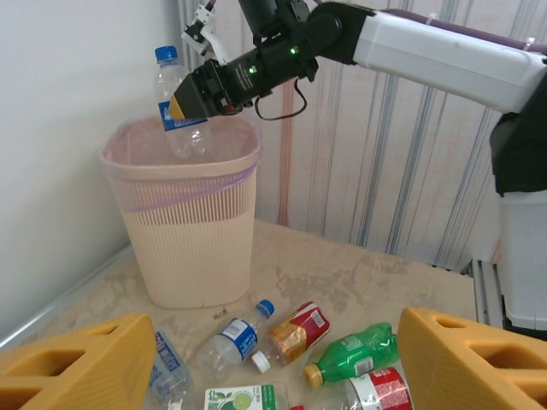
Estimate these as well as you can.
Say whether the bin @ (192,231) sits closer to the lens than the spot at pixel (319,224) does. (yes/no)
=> yes
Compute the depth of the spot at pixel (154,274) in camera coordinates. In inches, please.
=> 22.8 in
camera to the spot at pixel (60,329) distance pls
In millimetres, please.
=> 582 mm
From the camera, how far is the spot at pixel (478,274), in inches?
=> 28.2 in
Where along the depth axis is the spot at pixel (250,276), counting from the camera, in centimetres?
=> 70.2 cm
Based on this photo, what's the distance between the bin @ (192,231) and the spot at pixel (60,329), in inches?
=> 12.3 in
